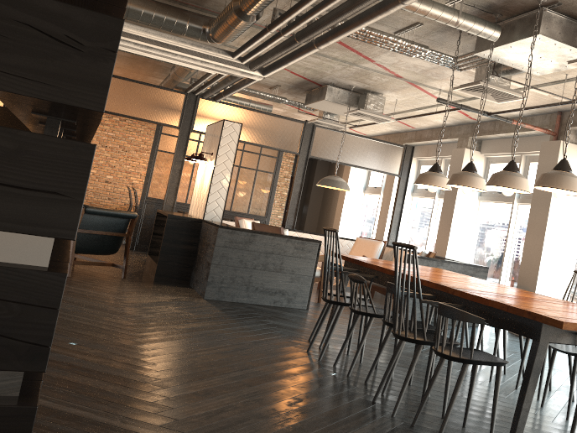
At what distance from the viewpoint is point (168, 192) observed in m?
12.3

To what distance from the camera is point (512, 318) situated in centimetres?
387

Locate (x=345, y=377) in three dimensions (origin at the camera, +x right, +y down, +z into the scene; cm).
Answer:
(42, 116, 518)

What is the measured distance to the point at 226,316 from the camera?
23.9 feet

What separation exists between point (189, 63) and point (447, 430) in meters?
6.53

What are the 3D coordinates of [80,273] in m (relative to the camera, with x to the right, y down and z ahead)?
(-2.26, 0.64, 9.12)

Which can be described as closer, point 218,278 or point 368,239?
point 218,278

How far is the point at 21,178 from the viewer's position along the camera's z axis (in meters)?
2.28

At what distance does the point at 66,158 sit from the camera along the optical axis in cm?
231

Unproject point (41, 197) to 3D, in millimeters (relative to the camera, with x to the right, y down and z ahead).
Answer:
(-673, -58, 2301)

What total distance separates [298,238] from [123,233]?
2074mm

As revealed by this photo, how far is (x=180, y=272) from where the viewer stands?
30.9 ft

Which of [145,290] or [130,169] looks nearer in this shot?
[145,290]

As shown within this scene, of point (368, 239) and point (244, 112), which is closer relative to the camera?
point (368, 239)

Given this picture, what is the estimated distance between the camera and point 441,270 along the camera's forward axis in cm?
676

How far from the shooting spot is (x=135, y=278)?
937 centimetres

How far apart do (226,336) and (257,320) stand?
3.59 feet

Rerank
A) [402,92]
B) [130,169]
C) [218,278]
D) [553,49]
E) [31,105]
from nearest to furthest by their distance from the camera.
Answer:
[31,105] < [553,49] < [218,278] < [402,92] < [130,169]

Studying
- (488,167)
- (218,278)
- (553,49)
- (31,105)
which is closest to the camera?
(31,105)

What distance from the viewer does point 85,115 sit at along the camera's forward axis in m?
2.55

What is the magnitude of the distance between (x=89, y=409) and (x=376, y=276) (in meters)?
2.48

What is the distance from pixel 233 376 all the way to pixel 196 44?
4.64 m

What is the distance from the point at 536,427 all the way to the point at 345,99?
7316 mm
